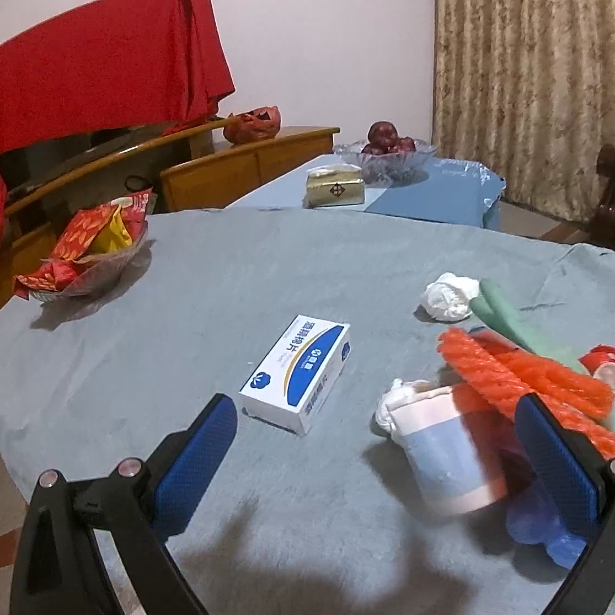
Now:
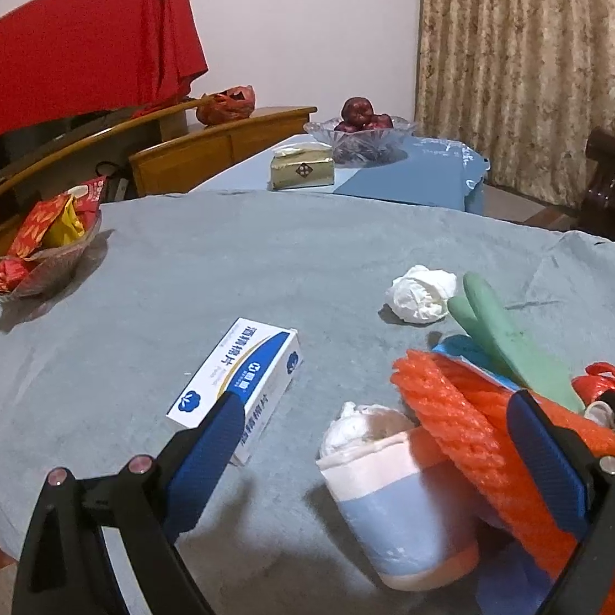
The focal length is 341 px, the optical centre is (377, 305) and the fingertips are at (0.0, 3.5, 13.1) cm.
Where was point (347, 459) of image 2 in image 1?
[410, 401]
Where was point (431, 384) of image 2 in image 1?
[468, 347]
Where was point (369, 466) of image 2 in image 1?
[425, 408]
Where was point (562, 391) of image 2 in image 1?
[571, 363]
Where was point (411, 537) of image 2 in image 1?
[456, 465]
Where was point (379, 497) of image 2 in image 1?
[432, 431]
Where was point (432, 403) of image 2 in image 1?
[469, 359]
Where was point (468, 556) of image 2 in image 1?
[498, 485]
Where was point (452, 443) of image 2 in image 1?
[486, 383]
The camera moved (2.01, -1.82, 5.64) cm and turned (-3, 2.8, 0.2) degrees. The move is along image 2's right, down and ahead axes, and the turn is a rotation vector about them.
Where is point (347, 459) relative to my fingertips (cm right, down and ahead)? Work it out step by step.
Match in image 1: (410, 401)
Lens distortion: too large to triangulate
Depth by eye ~ 12.5 cm
Right of the camera ~ -1.2 cm
Down from the camera ~ 6.1 cm
Offset = (right, down, depth) - fingertips = (-1.2, 6.1, 12.5) - (0.0, 3.5, 13.1) = (-1.2, 2.6, -0.6) cm
Would the fingertips close on that exact spot? no
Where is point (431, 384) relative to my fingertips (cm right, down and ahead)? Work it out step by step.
Match in image 1: (468, 347)
Lens distortion: small
Corrected for the turn = (468, 347) rotated by (3, -2.8, -0.2) degrees = (450, 328)
Shift in y = 328 - 384 = -56 px
Pixels from centre = 328 - 305 = 23 px
Depth = (focal length * move down - pixels from centre * move ahead) / shift = (341 * (-1.82) - 23 * 5.64) / (-56) = (-620.62 - 129.72) / (-56) = -750.34 / (-56) = 13.4 cm
Right of the camera = (x - centre x) * depth / focal length = (431 - 377) * 13.4 / 341 = 2.1 cm
Down from the camera = (y - centre y) * depth / focal length = (384 - 305) * 13.4 / 341 = 3.1 cm
Offset = (right, down, depth) - fingertips = (2.1, 3.1, 13.4) - (0.0, 3.5, 13.1) = (2.1, -0.4, 0.3) cm
Would the fingertips close on that exact spot? maybe
